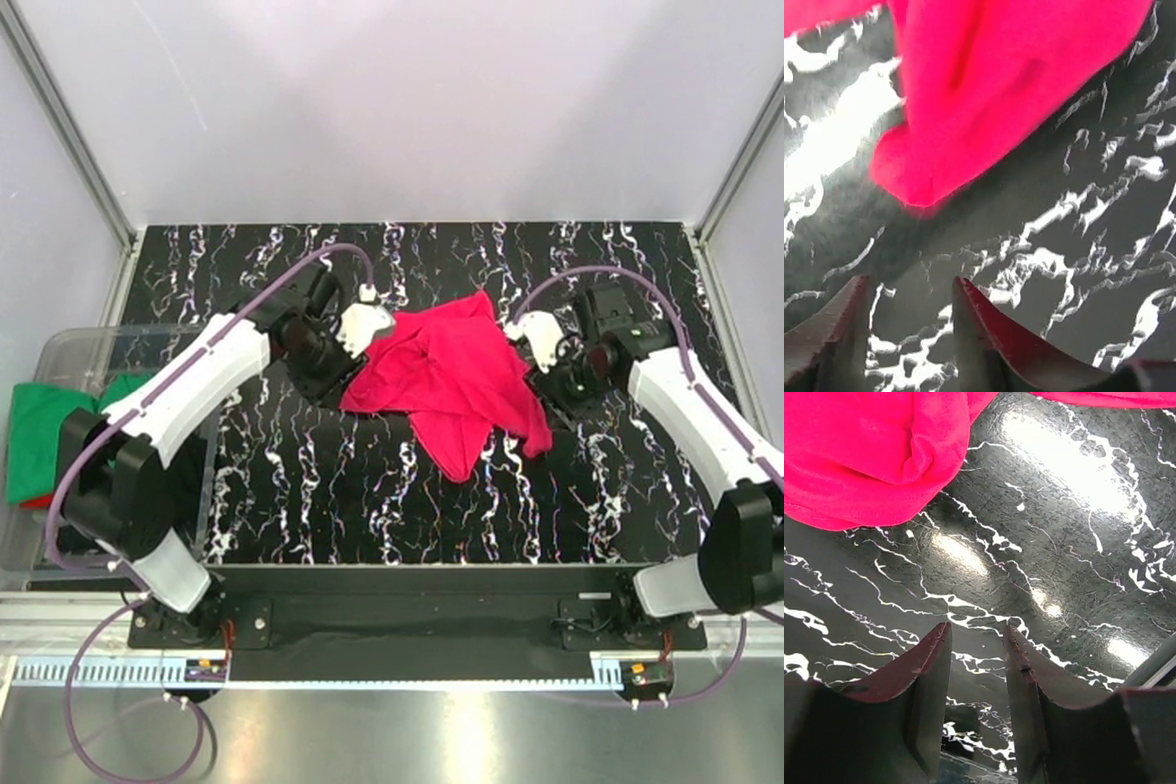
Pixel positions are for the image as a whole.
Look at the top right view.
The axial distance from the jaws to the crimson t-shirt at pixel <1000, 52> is 0.100 meters.
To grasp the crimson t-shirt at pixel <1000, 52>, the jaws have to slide right.
